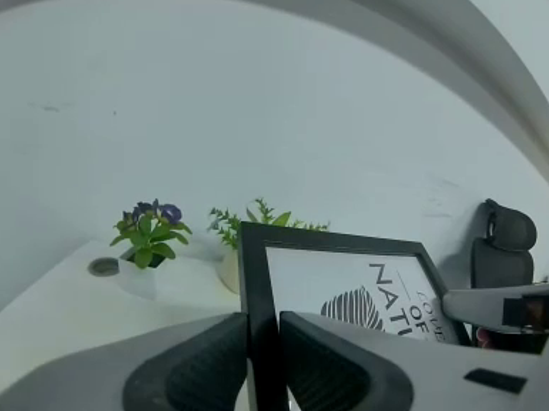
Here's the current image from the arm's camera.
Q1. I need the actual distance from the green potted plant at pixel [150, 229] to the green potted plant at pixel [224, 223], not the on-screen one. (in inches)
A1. 5.4 in

